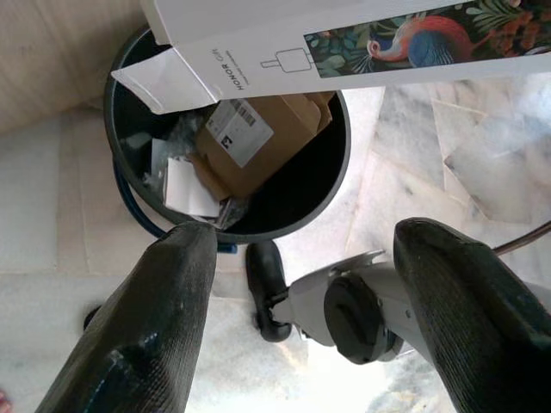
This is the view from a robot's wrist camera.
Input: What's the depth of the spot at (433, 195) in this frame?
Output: 85.7 centimeters
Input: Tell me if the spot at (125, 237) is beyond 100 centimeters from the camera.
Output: no
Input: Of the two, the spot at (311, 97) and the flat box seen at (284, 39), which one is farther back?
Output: the spot at (311, 97)
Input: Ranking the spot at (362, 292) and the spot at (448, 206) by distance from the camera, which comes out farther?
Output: the spot at (448, 206)
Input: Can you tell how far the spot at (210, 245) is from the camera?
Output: 9.7 centimeters
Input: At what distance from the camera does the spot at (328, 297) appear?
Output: 34.6 centimeters
